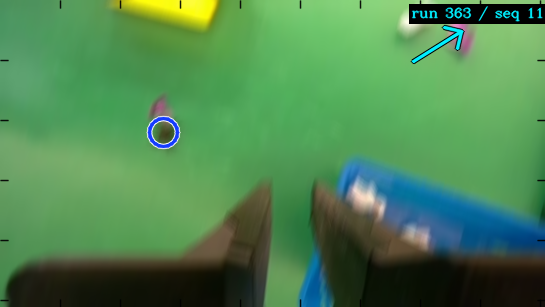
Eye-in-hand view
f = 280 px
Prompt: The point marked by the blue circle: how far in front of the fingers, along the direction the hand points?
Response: 17.8 centimetres

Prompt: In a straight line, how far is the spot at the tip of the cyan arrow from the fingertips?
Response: 27.1 centimetres

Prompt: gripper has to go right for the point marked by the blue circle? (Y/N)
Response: N

